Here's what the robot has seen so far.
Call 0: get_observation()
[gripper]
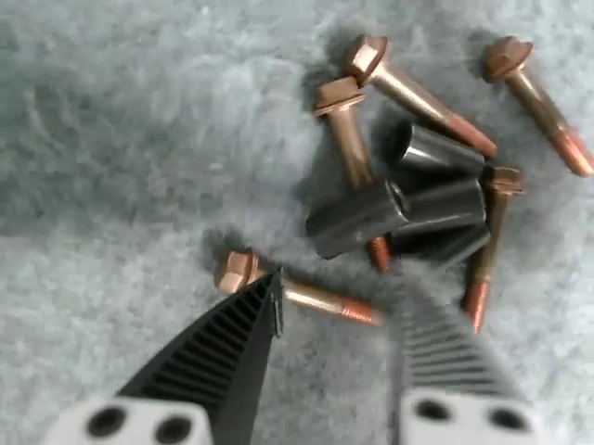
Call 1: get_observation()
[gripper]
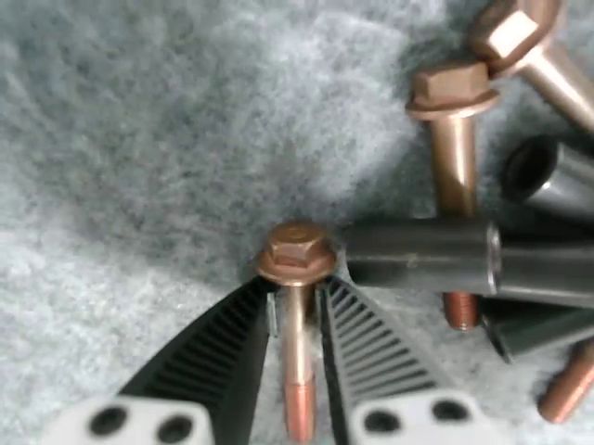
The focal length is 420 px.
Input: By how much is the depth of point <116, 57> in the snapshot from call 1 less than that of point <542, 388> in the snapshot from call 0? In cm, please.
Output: 10.0 cm
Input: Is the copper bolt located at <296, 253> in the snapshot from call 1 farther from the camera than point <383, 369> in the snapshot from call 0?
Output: Nope
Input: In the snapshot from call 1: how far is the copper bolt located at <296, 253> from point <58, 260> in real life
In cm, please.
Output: 6.5 cm
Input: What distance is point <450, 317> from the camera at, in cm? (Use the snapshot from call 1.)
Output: 12.2 cm
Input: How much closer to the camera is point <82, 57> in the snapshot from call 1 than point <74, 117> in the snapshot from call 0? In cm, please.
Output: 4.0 cm
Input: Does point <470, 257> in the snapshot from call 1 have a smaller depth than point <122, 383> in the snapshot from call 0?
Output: Yep
